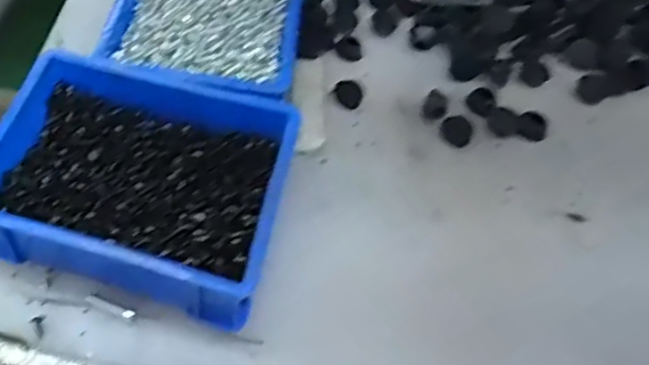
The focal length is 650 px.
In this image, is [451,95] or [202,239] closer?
[202,239]

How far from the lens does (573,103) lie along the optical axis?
0.58 metres

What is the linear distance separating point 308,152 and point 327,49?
11.3 cm

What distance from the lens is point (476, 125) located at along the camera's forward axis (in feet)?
1.81

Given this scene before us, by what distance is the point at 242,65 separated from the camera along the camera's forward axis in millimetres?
488

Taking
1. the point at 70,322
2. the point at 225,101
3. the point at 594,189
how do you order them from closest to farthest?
the point at 70,322, the point at 225,101, the point at 594,189

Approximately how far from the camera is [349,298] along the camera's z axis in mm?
462

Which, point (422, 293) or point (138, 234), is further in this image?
point (422, 293)

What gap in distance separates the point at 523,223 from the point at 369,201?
0.11 m

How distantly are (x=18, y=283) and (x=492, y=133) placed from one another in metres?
0.38

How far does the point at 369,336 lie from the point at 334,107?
0.18m

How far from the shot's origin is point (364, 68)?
0.57m

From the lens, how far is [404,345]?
45.3cm

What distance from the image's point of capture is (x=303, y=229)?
0.48m

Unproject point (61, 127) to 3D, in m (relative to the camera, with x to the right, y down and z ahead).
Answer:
(-0.191, -0.039, 0.449)

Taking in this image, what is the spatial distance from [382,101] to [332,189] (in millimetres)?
97

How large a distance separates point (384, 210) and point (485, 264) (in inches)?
2.99

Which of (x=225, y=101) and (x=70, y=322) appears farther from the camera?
(x=225, y=101)

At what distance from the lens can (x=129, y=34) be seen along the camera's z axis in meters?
0.49

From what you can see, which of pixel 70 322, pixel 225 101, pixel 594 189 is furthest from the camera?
pixel 594 189

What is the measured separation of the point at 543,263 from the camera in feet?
1.69

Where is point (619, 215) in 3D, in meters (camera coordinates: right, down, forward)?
(0.205, 0.020, 0.541)

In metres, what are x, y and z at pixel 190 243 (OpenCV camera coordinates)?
(-0.085, 0.039, 0.412)
